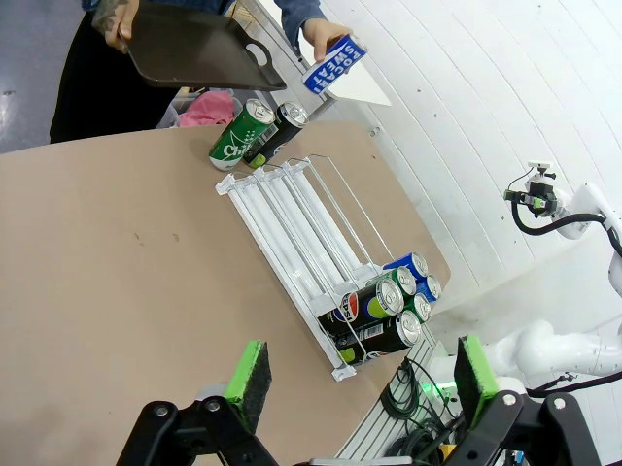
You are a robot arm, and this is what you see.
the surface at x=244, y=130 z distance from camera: 509 millimetres.
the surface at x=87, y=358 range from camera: 313 millimetres.
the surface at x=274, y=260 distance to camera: 559 millimetres.
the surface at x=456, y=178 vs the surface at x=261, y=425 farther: The surface at x=456, y=178.
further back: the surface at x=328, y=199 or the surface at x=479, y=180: The surface at x=479, y=180.
